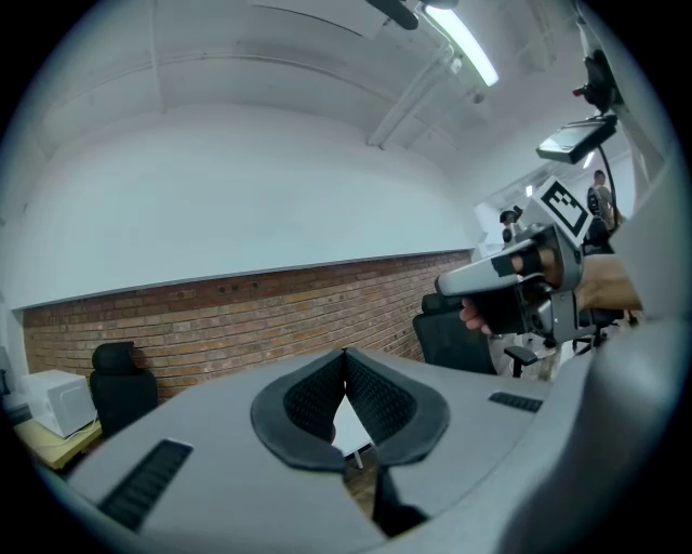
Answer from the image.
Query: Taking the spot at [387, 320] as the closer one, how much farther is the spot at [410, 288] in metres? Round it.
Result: 0.2 m
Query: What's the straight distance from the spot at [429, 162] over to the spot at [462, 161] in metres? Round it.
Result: 0.6 m
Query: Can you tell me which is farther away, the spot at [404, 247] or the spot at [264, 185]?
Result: The spot at [404, 247]
